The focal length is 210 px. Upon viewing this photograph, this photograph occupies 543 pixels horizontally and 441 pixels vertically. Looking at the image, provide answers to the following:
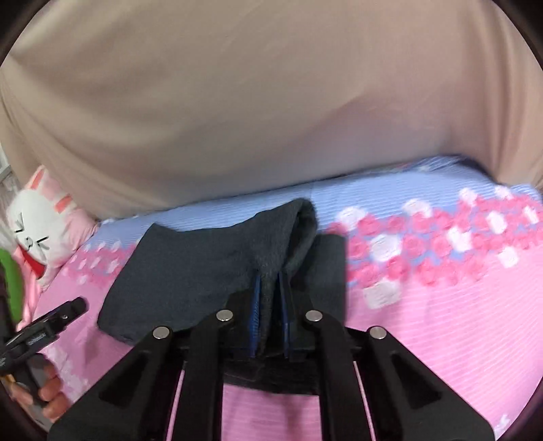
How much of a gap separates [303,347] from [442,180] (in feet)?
1.061

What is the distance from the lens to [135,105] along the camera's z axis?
0.179m

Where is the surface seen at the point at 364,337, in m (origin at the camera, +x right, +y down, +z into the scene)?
(0.037, 0.047, 0.068)

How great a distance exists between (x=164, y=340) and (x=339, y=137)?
24.8 cm

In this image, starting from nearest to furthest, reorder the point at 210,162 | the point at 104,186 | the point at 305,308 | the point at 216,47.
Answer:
the point at 305,308 < the point at 216,47 < the point at 210,162 < the point at 104,186

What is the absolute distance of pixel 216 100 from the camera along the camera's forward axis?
0.592 ft

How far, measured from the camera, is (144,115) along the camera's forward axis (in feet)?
0.631

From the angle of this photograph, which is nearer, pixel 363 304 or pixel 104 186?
pixel 363 304

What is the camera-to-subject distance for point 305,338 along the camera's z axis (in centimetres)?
7.0

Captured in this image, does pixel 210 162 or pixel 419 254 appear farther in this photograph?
pixel 210 162

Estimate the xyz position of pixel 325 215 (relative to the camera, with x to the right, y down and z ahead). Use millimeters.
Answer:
(72, -7, 269)

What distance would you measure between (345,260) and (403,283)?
0.067 m

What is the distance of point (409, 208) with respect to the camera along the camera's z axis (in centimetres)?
22.7

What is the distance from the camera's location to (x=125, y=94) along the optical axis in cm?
16.5

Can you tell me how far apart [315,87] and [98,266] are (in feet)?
1.714

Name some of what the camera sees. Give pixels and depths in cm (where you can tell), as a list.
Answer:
- pale blue strip (390, 189): 26.1 cm
- white rabbit pillow (37, 231)

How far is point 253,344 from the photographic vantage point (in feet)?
0.220

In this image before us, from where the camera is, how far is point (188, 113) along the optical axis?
0.634 feet
